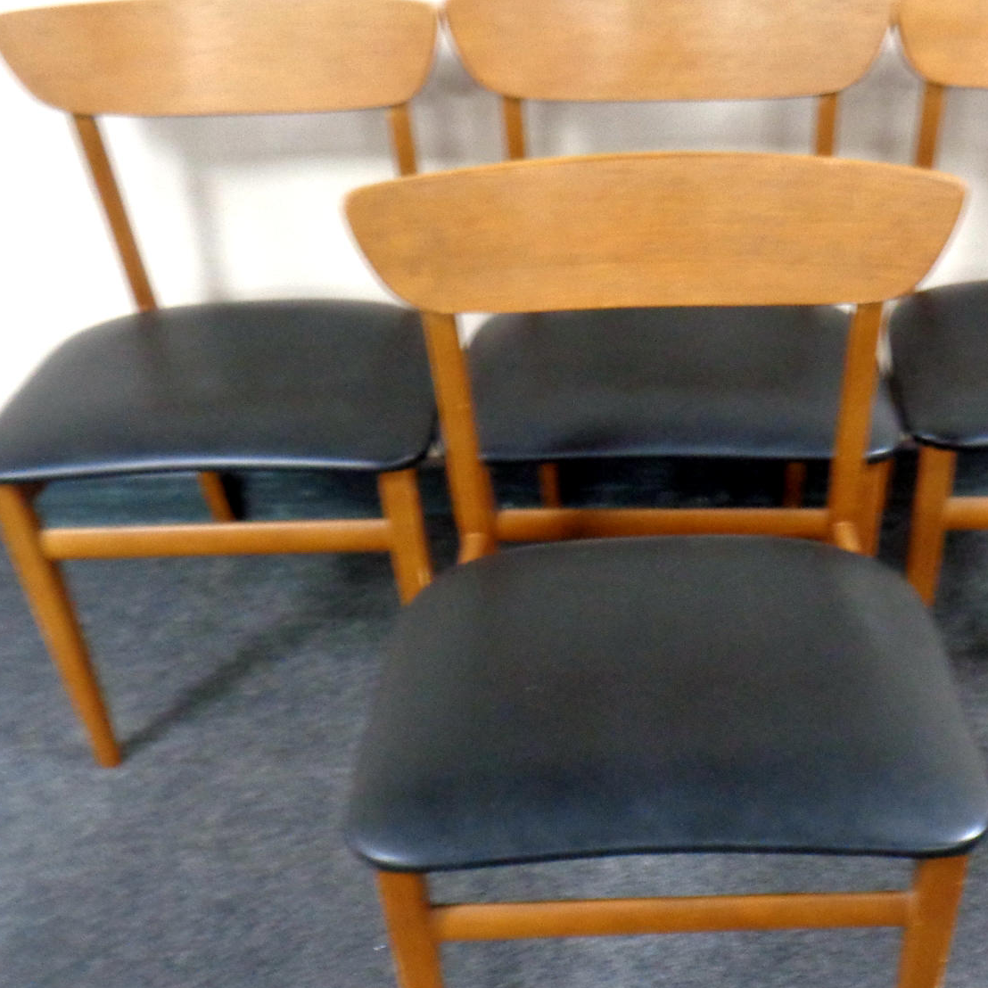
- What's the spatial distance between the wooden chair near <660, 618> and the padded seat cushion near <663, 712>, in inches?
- 4.1 inches
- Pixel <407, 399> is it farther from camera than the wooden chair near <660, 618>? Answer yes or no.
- Yes
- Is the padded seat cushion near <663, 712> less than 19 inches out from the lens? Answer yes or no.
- No
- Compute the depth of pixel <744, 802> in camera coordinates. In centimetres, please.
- 95.1 centimetres
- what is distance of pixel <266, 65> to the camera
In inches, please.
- 56.3 inches
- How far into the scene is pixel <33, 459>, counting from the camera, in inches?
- 50.7 inches
